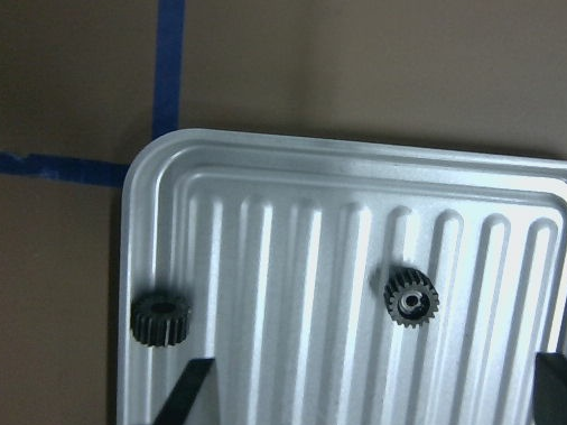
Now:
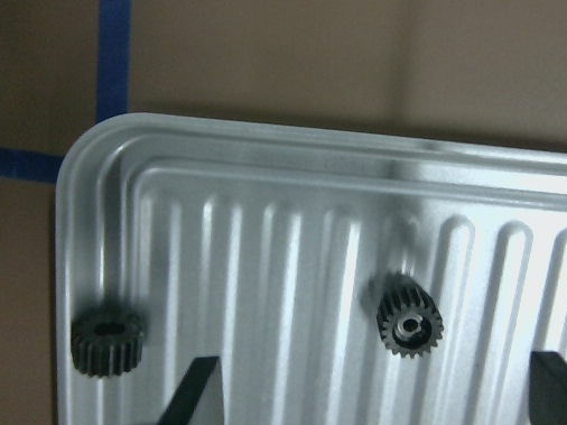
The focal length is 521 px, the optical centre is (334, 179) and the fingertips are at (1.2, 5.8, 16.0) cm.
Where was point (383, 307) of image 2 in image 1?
[389, 286]
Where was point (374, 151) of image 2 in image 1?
[382, 158]
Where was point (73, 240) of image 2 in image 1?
[133, 234]
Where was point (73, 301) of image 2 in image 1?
[132, 284]
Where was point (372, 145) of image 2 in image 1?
[380, 152]
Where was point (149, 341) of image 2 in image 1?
[194, 318]
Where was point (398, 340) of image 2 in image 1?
[402, 313]
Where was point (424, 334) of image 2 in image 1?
[423, 308]
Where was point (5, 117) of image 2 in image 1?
[74, 132]
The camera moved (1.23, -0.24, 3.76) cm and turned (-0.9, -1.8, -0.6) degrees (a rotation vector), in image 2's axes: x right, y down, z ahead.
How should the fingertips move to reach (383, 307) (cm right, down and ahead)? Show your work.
Same point in image 1: (389, 286)
Lens distortion: small
Without the rotation = (389, 286) rotated by (0.9, 1.8, 0.6) degrees = (404, 279)
Shift in y = 279 - 307 = -28 px
Pixels from centre = 279 - 179 = 100 px
Depth = (focal length * move down - pixels from centre * move ahead) / shift = (521 * (-0.24) - 100 * 3.76) / (-28) = (-125.04 - 376) / (-28) = -501.04 / (-28) = 17.9 cm
Right of the camera = (x - centre x) * depth / focal length = (383 - 334) * 17.9 / 521 = 1.7 cm
Down from the camera = (y - centre y) * depth / focal length = (307 - 179) * 17.9 / 521 = 4.4 cm
Offset = (right, down, depth) - fingertips = (1.7, 4.4, 17.9) - (1.2, 5.8, 16.0) = (0.5, -1.4, 1.9) cm
Between the fingers? no
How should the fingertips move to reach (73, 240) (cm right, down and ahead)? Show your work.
Same point in image 1: (133, 234)
Lens distortion: small
Without the rotation = (133, 234) rotated by (0.9, 1.8, 0.6) degrees = (151, 223)
Shift in x = 151 - 73 = 78 px
Pixels from centre = 151 - 334 = -183 px
Depth = (focal length * move right - pixels from centre * move ahead) / shift = (521 * 1.23 - (-183) * 3.76) / 78 = (640.83 - (-688.08)) / 78 = 1328.91 / 78 = 17.0 cm
Right of the camera = (x - centre x) * depth / focal length = (73 - 334) * 17.0 / 521 = -8.5 cm
Down from the camera = (y - centre y) * depth / focal length = (240 - 179) * 17.0 / 521 = 2.0 cm
Offset = (right, down, depth) - fingertips = (-8.5, 2.0, 17.0) - (1.2, 5.8, 16.0) = (-9.7, -3.8, 1.0) cm
Between the fingers? no
